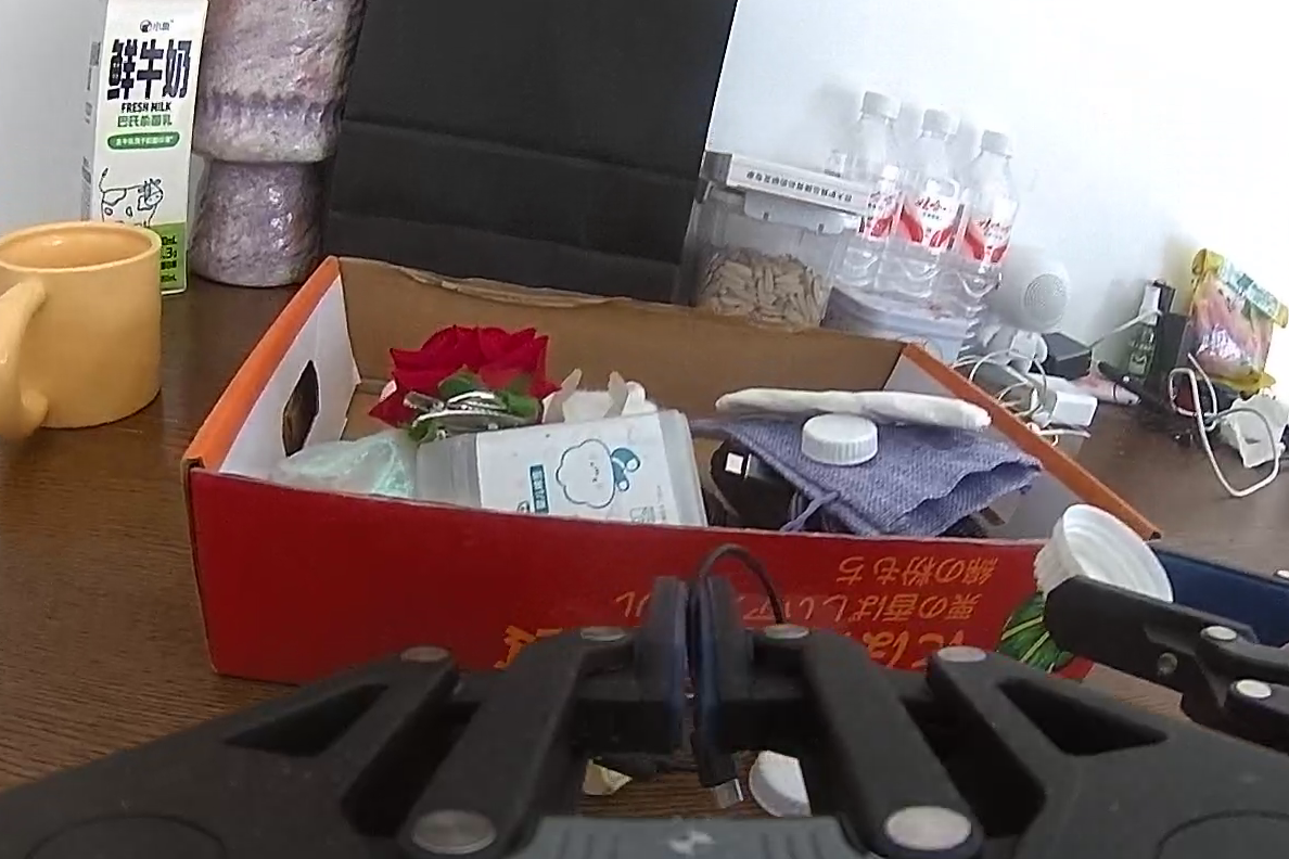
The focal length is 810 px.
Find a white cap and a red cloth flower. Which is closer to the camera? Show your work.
White cap: pixel (827, 437), depth ≈ 30.4 cm
Red cloth flower: pixel (495, 359), depth ≈ 24.6 cm
Depths: 24.6 < 30.4
Closer to the camera: red cloth flower
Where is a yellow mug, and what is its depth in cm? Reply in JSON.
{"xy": [67, 344], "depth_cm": 27.7}
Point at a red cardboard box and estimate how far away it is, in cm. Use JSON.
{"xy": [315, 584], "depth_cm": 19.3}
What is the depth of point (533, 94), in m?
0.519
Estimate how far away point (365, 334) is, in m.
0.393
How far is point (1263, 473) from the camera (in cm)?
66.8
